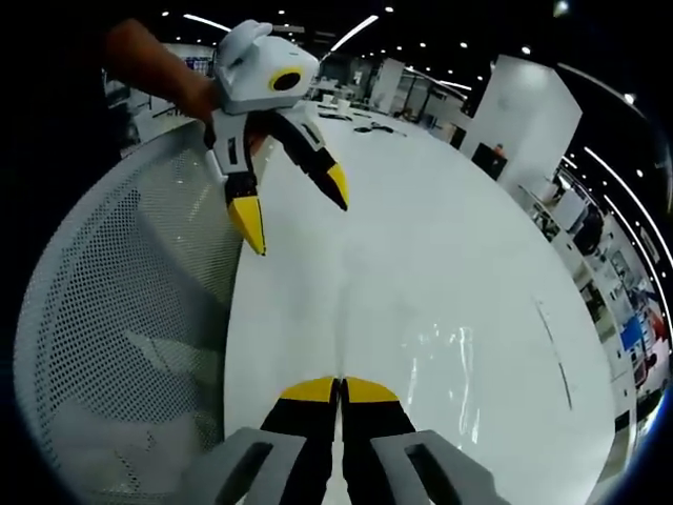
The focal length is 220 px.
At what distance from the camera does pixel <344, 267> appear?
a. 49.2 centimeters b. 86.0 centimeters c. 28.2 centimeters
c
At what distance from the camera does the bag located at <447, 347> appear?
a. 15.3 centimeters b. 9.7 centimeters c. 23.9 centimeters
c
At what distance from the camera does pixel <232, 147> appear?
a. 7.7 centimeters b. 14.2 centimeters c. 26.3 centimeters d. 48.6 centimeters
b
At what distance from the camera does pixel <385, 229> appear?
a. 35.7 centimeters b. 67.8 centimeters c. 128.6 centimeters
a
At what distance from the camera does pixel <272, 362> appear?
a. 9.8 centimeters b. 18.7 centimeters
b
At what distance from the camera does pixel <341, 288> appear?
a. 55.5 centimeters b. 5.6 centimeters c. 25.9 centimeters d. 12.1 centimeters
c
